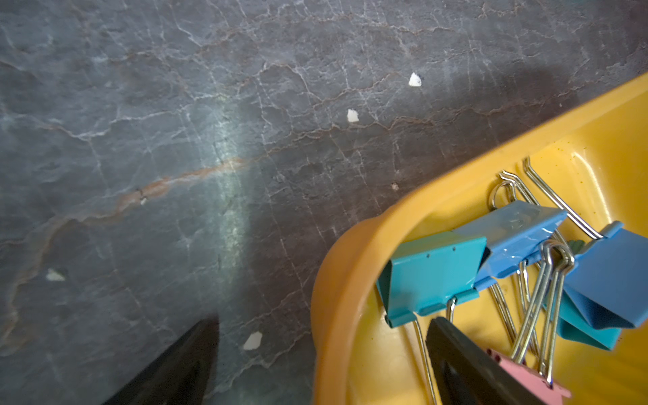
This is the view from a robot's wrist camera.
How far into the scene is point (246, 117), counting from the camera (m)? 0.111 metres
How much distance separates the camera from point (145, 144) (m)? 0.099 metres
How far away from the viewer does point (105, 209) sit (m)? 0.093 metres
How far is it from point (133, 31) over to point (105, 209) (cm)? 7.5 centimetres
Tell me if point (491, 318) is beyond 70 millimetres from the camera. yes
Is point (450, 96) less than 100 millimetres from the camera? no
